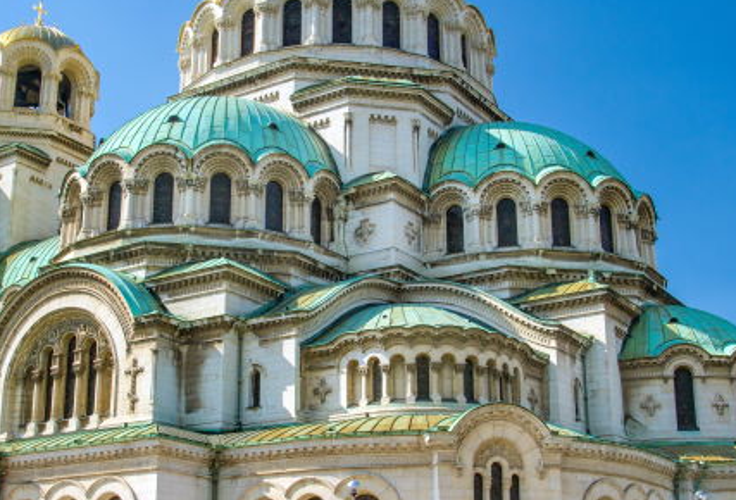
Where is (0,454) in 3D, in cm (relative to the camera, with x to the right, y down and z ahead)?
(-1024, 570, 3092)

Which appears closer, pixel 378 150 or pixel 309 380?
pixel 309 380

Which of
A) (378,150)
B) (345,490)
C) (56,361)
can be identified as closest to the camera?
(345,490)

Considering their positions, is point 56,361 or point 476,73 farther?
point 476,73

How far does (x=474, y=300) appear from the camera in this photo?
3590cm

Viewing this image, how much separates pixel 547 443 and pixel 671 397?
927 centimetres

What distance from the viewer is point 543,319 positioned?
35.3 m

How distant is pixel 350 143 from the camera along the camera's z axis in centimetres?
4018

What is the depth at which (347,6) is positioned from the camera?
44632 millimetres

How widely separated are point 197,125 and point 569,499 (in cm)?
1764

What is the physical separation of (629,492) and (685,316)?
933 centimetres

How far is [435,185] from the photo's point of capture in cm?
3999

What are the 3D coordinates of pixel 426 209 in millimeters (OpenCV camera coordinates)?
(2079, -1440, 39938)

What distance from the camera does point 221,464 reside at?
29.9 m

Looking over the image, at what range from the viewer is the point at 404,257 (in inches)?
1502

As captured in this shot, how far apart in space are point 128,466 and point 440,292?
40.2 feet

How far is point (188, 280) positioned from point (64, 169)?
19313 millimetres

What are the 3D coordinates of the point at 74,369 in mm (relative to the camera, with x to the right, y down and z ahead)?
(-8752, 3576, 33198)

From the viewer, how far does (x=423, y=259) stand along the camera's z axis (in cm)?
3941

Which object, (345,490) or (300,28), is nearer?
(345,490)

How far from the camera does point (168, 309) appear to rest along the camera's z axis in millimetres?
33889

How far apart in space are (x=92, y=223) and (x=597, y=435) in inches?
709

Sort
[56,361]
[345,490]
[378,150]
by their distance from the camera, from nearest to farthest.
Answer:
[345,490], [56,361], [378,150]
